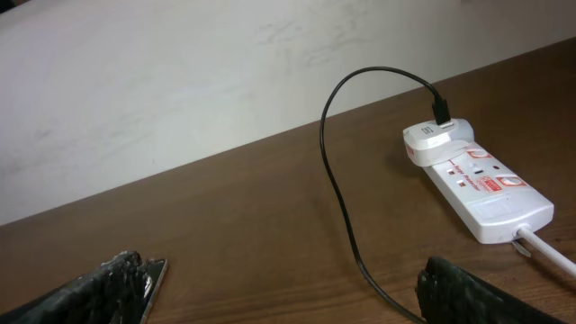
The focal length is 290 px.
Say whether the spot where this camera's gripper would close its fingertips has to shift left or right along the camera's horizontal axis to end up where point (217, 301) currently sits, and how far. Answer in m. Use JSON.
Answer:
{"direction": "left", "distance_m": 0.072}

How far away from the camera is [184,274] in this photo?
360 mm

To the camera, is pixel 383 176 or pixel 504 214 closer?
pixel 504 214

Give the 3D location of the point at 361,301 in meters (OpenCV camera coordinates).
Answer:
(0.067, 0.124, 0.255)

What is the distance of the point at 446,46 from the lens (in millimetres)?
547

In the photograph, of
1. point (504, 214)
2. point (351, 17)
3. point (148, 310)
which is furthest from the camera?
point (351, 17)

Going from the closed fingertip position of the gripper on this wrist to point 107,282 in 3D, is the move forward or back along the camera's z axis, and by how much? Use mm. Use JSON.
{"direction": "back", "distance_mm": 19}

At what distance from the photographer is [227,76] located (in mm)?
570

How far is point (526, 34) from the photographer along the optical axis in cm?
53.7

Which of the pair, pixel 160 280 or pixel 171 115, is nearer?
pixel 160 280

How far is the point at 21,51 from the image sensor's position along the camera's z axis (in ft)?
1.78

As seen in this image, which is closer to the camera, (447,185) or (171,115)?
(447,185)

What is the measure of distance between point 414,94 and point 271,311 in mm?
481

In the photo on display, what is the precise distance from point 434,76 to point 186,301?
57.5 cm

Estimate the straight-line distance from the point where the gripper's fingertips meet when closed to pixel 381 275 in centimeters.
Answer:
20.9

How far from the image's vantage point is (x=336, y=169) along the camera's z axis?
1.445 ft

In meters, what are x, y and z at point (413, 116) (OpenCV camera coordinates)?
(0.218, -0.076, 0.495)

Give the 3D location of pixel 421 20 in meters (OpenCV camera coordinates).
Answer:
(0.246, -0.255, 0.524)

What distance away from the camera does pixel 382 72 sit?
0.57 m

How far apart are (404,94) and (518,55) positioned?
0.730 feet

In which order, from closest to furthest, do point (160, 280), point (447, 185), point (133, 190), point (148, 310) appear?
point (447, 185)
point (148, 310)
point (160, 280)
point (133, 190)

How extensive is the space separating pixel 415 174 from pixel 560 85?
0.28m

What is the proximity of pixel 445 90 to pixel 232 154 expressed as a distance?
432mm

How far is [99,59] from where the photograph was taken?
0.55m

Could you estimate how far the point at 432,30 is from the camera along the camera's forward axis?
0.53 metres

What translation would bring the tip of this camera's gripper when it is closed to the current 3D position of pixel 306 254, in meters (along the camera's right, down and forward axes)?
(0.023, 0.068, 0.227)

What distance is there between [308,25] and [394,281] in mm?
446
